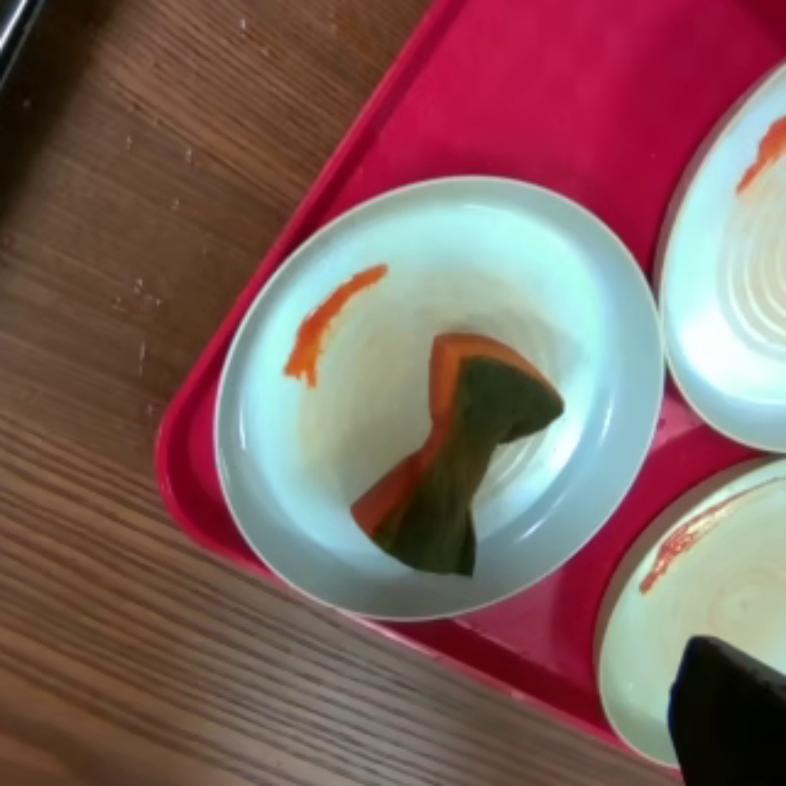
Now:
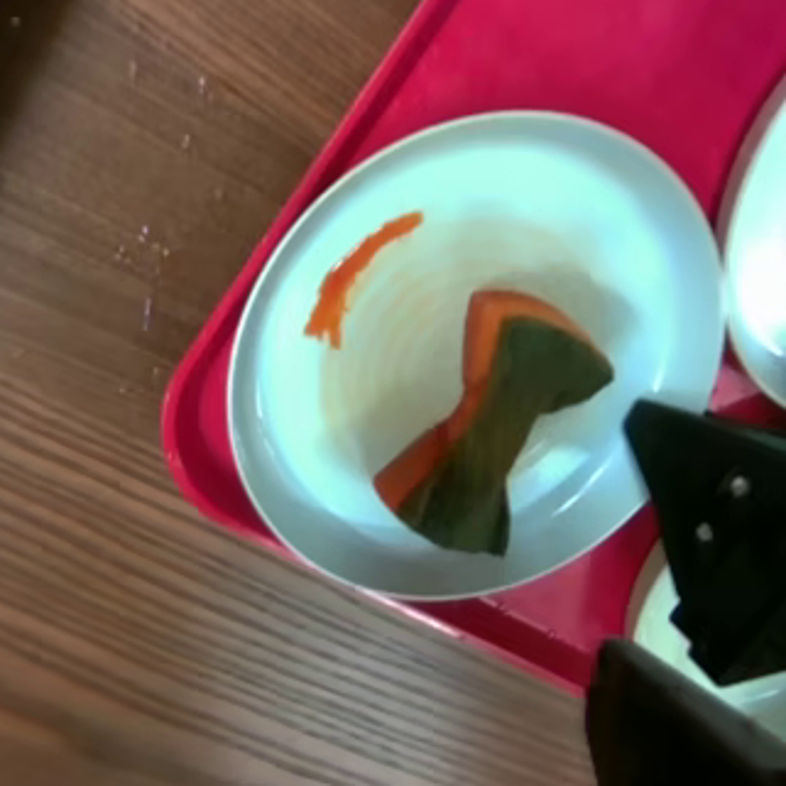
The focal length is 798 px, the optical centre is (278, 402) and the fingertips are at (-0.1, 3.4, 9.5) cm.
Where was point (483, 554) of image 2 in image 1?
[452, 575]
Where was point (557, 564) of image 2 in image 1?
[523, 585]
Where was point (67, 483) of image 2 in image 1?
[69, 514]
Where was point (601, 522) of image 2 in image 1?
[563, 545]
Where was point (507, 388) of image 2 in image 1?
[468, 420]
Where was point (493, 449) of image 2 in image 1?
[457, 476]
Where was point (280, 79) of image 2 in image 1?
[259, 150]
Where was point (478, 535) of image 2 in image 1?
[446, 556]
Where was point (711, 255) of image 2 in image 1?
[648, 299]
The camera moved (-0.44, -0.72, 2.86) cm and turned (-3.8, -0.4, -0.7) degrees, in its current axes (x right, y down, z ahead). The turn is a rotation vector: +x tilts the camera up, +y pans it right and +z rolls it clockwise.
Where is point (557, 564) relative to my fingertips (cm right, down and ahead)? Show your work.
Same point in image 1: (523, 585)
Lens distortion: small
With the camera's turn undone = (523, 585) rotated by (3.8, 0.4, 0.7) degrees = (524, 533)
Disparity in x = 524 - 557 = -33 px
Pixels from centre = 524 - 278 = 246 px
Depth = (focal length · move right - pixels from centre · move ahead) / disparity = (798 · (-0.44) - 246 · 2.86) / (-33) = (-351.12 - 703.56) / (-33) = -1054.68 / (-33) = 32.0 cm
Right of the camera = (x - centre x) · depth / focal length = (557 - 278) · 32.0 / 798 = 11.2 cm
Down from the camera = (y - centre y) · depth / focal length = (564 - 402) · 32.0 / 798 = 6.5 cm
From the fingertips = (right, down, depth) - fingertips = (11.2, 6.5, 32.0) - (-0.1, 3.4, 9.5) = (11.3, 3.1, 22.5) cm
Between the fingers? no
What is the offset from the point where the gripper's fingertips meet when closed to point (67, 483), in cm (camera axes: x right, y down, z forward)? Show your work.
Same point in image 1: (69, 514)
Lens distortion: small
With the camera's turn undone = (69, 514) rotated by (3.8, 0.4, 0.7) degrees = (75, 458)
Disparity in y = 458 - 483 = -25 px
Pixels from centre = 458 - 402 = 56 px
Depth = (focal length · move down - pixels from centre · move ahead) / disparity = (798 · (-0.72) - 56 · 2.86) / (-25) = (-574.56 - 160.16) / (-25) = -734.72 / (-25) = 29.4 cm
Right of the camera = (x - centre x) · depth / focal length = (67 - 278) · 29.4 / 798 = -7.8 cm
Down from the camera = (y - centre y) · depth / focal length = (483 - 402) · 29.4 / 798 = 3.0 cm
From the fingertips = (right, down, depth) - fingertips = (-7.8, 3.0, 29.4) - (-0.1, 3.4, 9.5) = (-7.7, -0.4, 19.9) cm
Between the fingers? no
